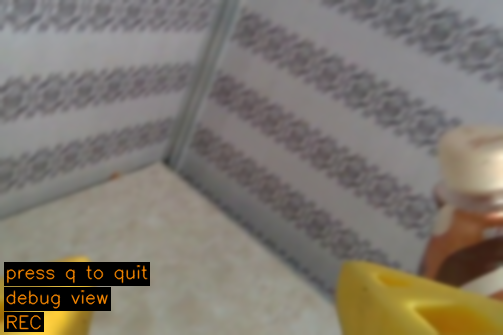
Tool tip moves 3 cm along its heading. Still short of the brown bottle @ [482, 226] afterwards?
Yes.
